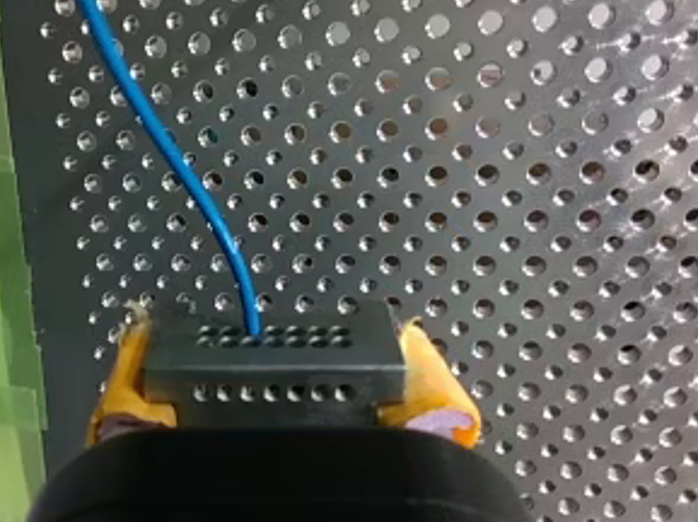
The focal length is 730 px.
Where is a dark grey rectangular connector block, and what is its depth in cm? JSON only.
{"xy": [305, 375], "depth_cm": 12.0}
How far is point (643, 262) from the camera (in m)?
0.304
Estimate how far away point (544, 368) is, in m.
0.326
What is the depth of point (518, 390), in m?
0.333
